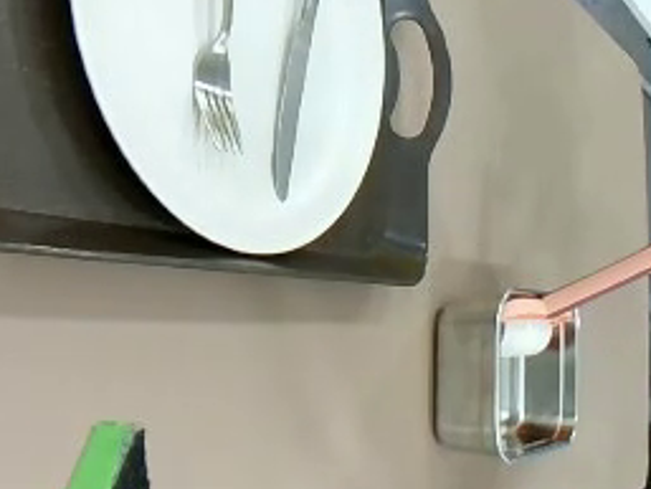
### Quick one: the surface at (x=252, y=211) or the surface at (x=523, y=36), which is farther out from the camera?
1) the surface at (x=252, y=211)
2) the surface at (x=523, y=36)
2)

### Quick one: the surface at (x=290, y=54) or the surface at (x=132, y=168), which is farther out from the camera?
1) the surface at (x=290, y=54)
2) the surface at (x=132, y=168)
1)

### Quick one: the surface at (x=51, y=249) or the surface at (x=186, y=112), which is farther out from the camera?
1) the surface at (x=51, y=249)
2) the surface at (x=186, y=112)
2)

